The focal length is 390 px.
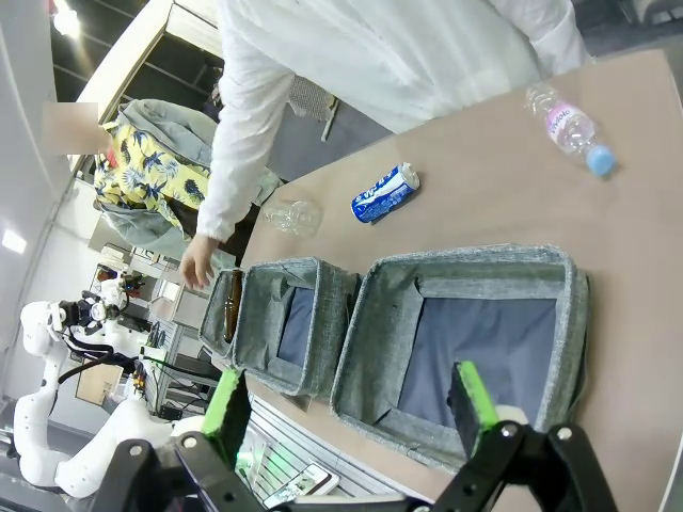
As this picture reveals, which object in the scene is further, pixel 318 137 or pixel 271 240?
pixel 318 137

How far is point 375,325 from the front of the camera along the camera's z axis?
52.4 cm

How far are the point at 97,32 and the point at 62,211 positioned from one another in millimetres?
2996

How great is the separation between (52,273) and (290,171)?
4.414m

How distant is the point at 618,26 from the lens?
4.035 feet

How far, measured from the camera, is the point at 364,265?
0.687 meters

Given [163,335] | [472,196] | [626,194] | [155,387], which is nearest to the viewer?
[626,194]

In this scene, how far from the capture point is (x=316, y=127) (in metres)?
3.799

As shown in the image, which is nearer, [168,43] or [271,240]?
[271,240]

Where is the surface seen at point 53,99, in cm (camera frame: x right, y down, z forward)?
(-294.4, -168.2, 287.1)

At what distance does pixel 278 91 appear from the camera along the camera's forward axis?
0.675 meters

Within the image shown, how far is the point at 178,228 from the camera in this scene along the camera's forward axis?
1.342 m

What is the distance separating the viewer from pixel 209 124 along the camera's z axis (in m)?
1.223

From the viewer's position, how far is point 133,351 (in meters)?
2.409

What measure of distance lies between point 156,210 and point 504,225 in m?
1.235

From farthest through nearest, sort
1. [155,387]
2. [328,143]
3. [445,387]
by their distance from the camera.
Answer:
[328,143]
[155,387]
[445,387]

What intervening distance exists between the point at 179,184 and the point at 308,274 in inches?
31.41

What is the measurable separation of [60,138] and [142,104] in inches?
12.96

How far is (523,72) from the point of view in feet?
1.668

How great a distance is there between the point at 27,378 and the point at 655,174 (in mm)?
7013

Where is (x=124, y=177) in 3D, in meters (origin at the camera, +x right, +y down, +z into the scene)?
(-0.762, -0.304, 1.175)

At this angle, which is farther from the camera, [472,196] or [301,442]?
[301,442]

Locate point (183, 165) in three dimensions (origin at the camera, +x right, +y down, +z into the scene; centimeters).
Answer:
(-53.2, -33.0, 118.5)
